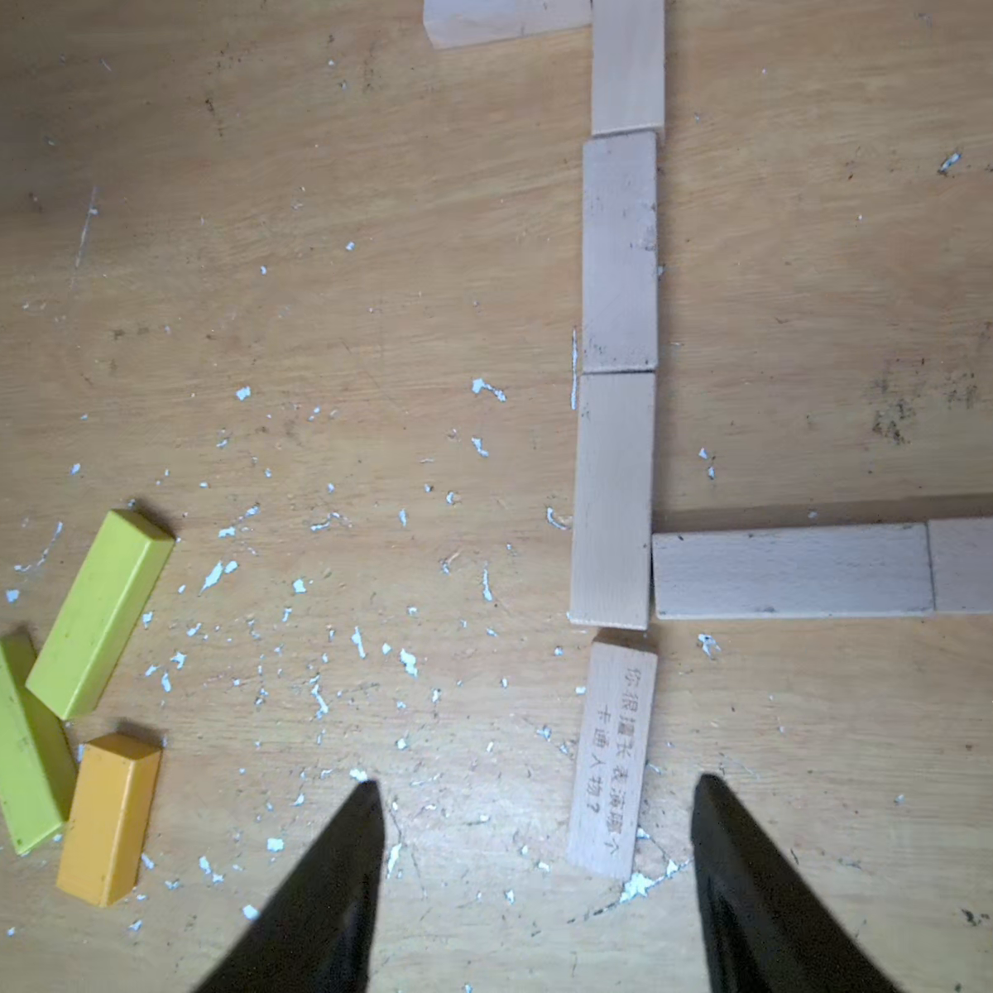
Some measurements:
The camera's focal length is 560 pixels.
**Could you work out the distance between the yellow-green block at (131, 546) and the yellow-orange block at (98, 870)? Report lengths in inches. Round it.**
5 in

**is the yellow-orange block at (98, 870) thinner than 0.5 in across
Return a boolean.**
False

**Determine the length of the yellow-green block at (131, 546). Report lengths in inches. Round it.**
4 in

